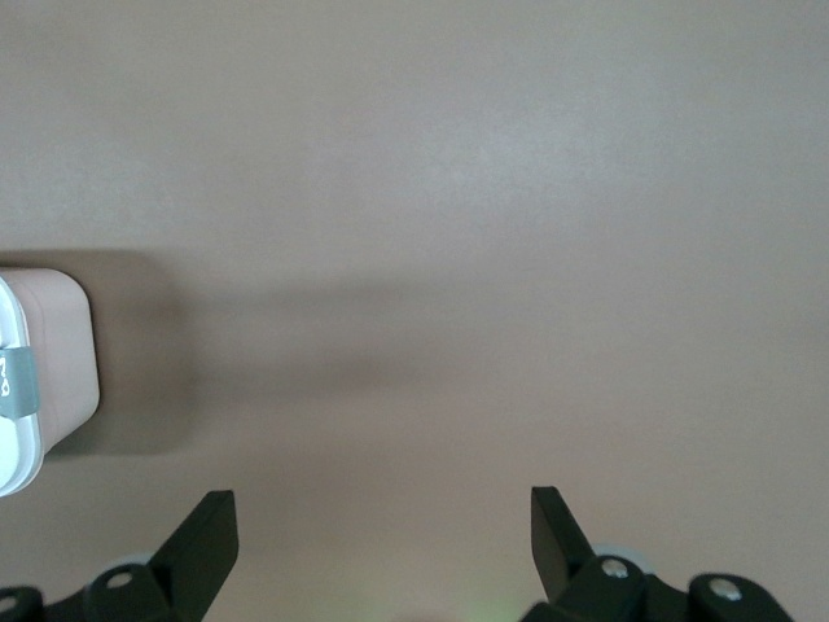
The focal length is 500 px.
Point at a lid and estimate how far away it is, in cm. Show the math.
Pixel: (21, 450)
Opposite edges: (21, 307), (21, 487)
Apparent size = 487 - 307 = 180 px
Physical size ≈ 18.0 cm
Depth = focal length · physical size / apparent size = 500 · 18.0 / 180 = 50.0 cm
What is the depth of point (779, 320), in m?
0.58
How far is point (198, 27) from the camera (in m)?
0.54
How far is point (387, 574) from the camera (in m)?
0.67
